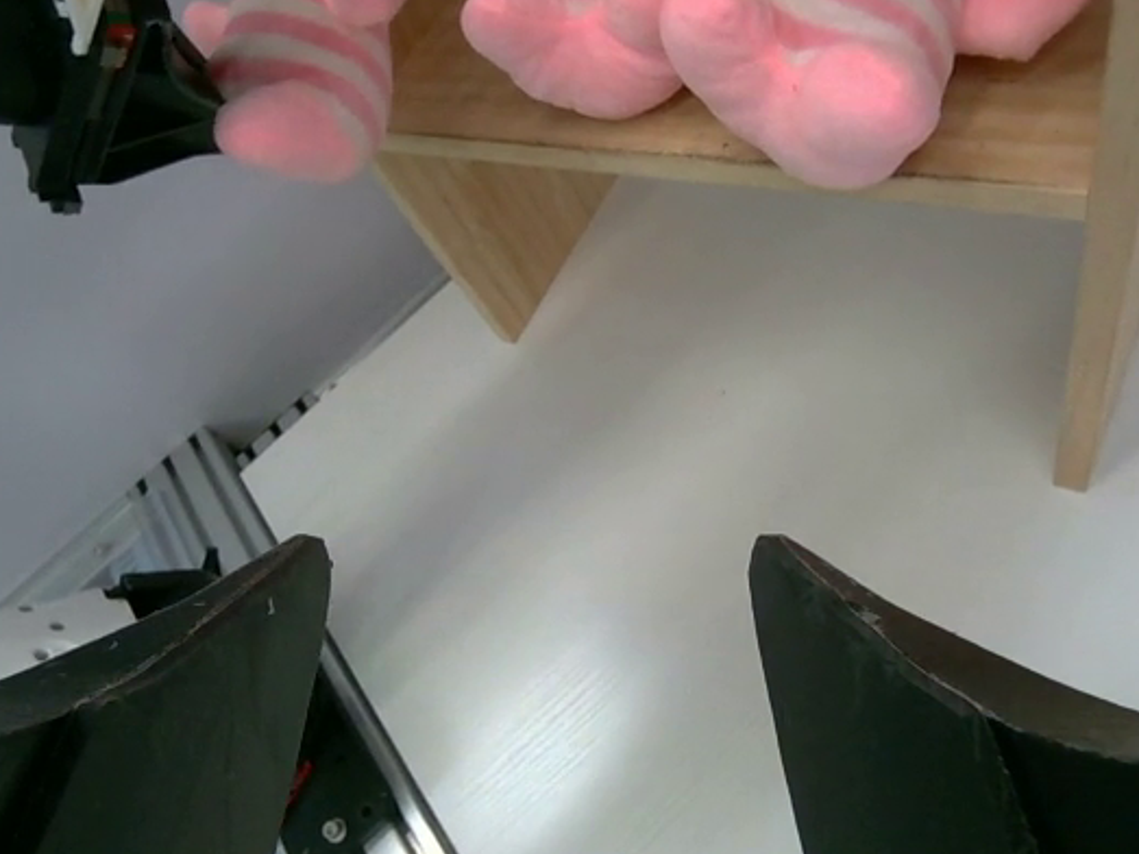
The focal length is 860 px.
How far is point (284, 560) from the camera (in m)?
0.126
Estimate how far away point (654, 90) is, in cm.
36.1
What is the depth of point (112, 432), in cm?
70.7
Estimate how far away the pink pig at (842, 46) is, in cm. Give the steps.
Actual size ≈ 12.7 cm
Edge pixels: (665, 46), (1039, 46)
Apparent size = 1039 - 665 = 374 px
Distance from the camera = focal length * actual size / apparent size = 860 * 12.7 / 374 = 29.2 cm
